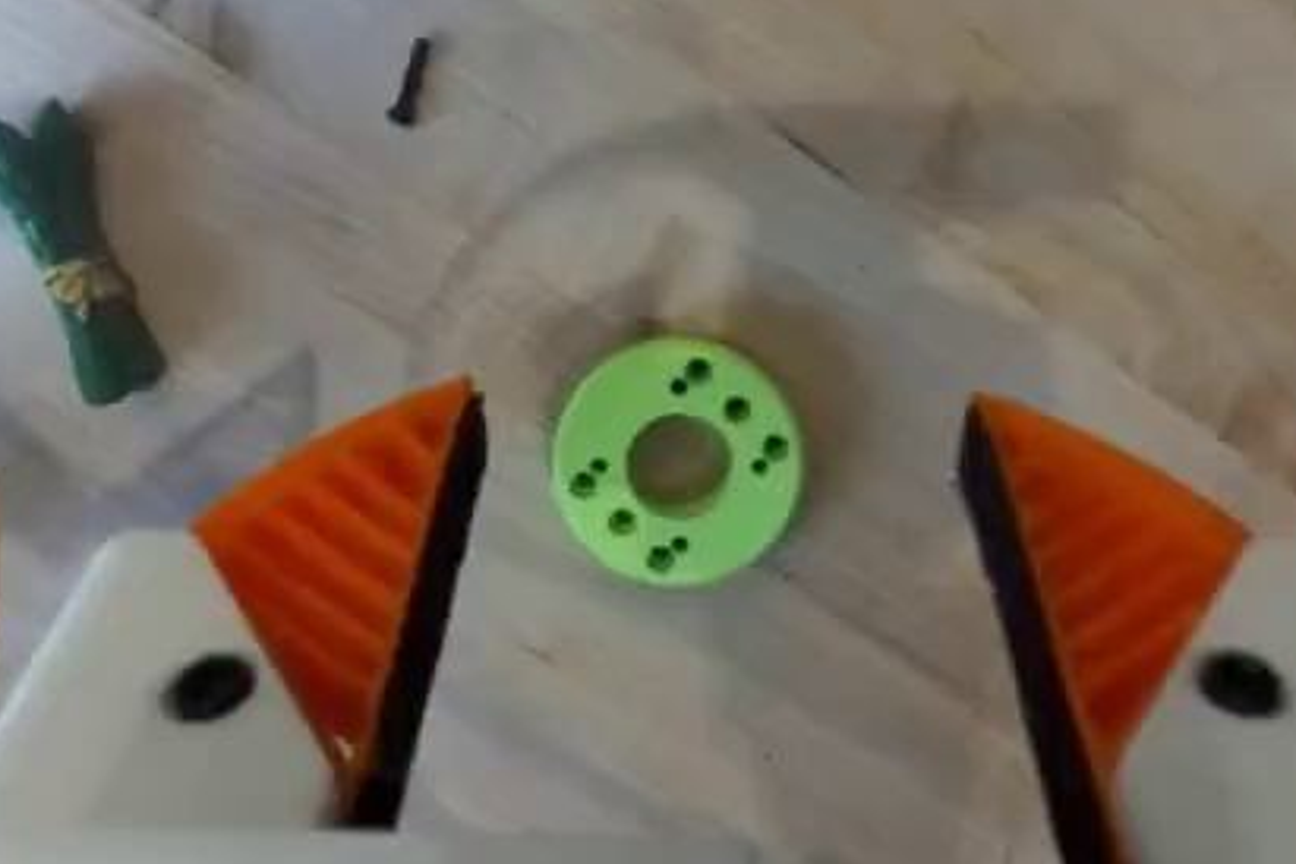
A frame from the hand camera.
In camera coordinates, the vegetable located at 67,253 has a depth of 38.7 centimeters.
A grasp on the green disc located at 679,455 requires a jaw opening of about 8.8 centimeters.
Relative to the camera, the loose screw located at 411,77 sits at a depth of 39.7 centimeters.
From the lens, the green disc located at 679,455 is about 41.8 centimeters away.
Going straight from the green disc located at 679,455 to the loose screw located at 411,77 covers 16.1 centimeters.
